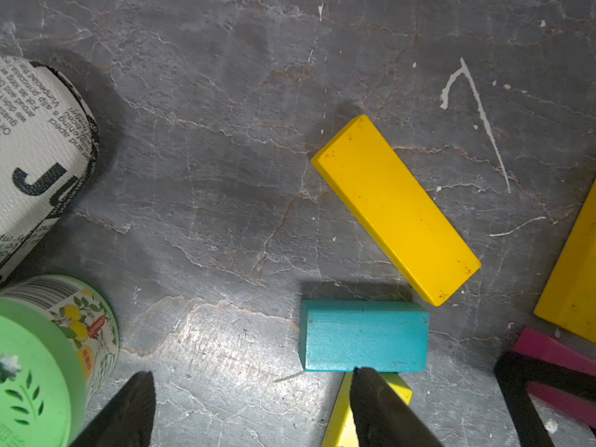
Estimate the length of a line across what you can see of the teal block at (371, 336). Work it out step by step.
True span ≈ 6.3 cm
Opposite edges: (299, 335), (428, 337)
Apparent span = √((428 − 299)² + (337 − 335)²) = 129 px
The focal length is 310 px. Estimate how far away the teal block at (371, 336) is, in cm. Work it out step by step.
Distance = focal length × true span ÷ apparent span = 310 × 6.3 ÷ 129 = 15.1 cm
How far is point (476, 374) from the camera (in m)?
0.17
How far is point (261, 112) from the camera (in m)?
0.16
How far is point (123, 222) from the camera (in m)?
0.15
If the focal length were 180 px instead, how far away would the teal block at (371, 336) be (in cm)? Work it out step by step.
Distance = focal length × true span ÷ apparent span = 180 × 6.3 ÷ 129 = 8.8 cm
